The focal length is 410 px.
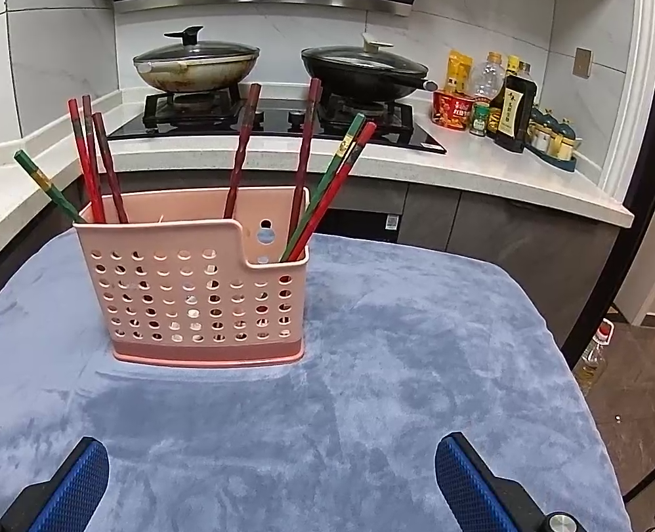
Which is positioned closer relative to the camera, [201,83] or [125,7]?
[201,83]

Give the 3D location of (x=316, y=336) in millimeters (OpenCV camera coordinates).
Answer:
(-11, 69, 395)

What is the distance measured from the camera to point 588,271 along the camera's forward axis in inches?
38.00

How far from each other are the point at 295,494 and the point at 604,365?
1515mm

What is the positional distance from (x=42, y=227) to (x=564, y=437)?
32.11 inches

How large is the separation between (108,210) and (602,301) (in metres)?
1.26

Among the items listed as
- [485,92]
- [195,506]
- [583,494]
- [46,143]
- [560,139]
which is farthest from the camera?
[485,92]

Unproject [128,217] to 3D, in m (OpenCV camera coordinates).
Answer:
(-0.173, -0.048, 0.329)

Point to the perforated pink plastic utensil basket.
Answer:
(198,294)

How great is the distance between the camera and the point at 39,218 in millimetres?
585

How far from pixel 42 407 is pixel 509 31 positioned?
1.56 meters

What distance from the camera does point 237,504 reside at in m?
0.24

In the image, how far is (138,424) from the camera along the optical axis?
0.28 metres

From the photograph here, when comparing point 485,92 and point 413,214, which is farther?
point 485,92

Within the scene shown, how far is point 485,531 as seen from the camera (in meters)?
0.07

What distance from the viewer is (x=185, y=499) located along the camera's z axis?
0.776 feet

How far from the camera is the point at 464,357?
1.256 ft

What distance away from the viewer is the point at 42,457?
23.8 centimetres
